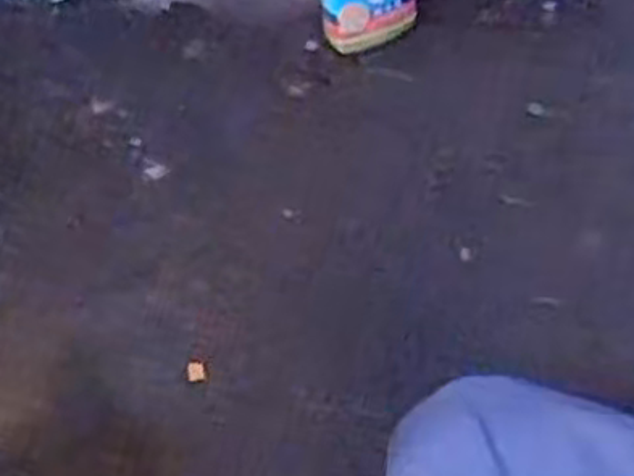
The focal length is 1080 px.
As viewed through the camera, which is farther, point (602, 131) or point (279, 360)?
point (602, 131)

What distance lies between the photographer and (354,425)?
4.099 ft

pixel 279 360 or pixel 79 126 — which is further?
pixel 79 126

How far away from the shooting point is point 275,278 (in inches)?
54.05

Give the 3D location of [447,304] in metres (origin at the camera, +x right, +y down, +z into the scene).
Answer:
(0.162, 0.082, 1.336)

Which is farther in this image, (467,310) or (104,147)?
(104,147)

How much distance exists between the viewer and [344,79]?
159.2cm

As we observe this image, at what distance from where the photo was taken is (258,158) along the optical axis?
1.504m

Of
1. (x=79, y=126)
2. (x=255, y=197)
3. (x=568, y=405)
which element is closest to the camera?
(x=568, y=405)

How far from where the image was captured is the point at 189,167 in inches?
58.09

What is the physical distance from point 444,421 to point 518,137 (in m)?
0.912

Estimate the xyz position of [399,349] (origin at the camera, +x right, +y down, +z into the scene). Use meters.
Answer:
(0.100, 0.134, 1.310)

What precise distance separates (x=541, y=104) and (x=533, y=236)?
0.248 meters

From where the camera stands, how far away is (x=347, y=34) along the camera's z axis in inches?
62.18

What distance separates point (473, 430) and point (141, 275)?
83.1cm

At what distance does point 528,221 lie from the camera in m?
1.412

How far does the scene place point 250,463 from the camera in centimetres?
121.0

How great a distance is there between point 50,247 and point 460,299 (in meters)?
0.568

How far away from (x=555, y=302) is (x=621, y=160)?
24.8 cm

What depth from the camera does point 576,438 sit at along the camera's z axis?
2.091 feet

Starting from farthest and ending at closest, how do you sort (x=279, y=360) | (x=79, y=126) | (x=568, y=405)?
(x=79, y=126) → (x=279, y=360) → (x=568, y=405)

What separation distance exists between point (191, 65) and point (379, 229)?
1.857 ft

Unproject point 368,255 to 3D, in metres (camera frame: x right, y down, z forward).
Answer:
(0.066, 0.022, 1.380)
